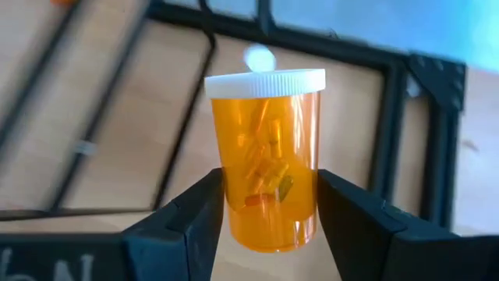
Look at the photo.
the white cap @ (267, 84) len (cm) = 4.2
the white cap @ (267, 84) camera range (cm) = 8.0
